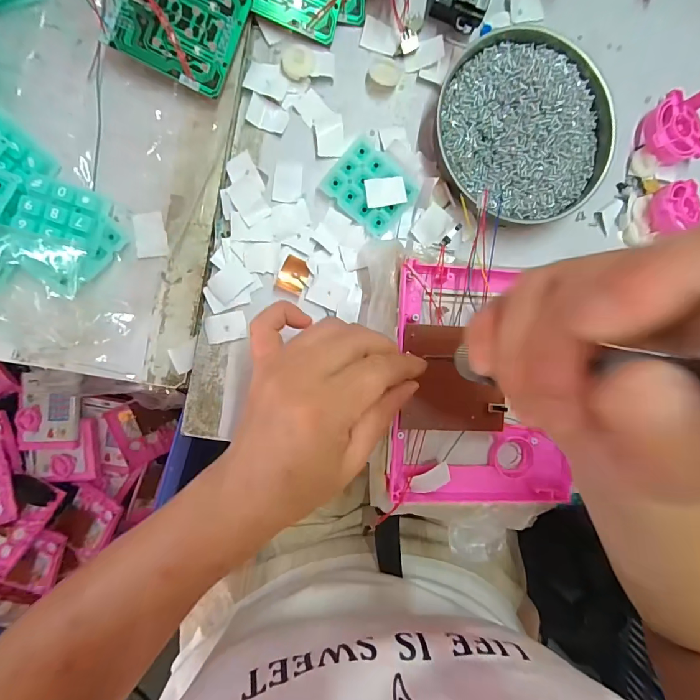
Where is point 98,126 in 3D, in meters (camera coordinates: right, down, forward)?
(-0.167, -0.150, 0.261)

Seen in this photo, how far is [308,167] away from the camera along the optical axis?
0.285m

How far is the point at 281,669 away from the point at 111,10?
39.3 centimetres

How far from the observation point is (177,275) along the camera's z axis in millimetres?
273

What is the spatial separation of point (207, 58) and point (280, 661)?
365 mm

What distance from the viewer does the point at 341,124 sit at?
28.5 cm

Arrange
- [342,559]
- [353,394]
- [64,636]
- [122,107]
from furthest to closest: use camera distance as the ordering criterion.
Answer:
[342,559], [122,107], [64,636], [353,394]

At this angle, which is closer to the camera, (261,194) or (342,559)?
(261,194)

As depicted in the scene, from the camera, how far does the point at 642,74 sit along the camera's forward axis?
0.314 metres

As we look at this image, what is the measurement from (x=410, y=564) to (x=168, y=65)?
416 millimetres

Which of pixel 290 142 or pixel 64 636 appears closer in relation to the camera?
pixel 64 636

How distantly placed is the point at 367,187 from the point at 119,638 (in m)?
0.318

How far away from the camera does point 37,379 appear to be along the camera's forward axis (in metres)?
0.806

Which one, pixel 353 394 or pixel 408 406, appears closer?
pixel 353 394

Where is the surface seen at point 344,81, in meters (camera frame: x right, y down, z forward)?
(-0.004, -0.197, 0.283)

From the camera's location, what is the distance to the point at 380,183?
281mm

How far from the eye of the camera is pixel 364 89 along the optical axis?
286 millimetres

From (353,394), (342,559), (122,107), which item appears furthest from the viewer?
(342,559)

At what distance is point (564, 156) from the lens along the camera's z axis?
279 millimetres

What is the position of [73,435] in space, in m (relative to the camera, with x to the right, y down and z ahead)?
(-0.567, 0.174, 0.805)

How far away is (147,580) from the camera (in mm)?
213

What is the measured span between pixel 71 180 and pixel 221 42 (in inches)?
5.33

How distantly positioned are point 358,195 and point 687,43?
12.31 inches
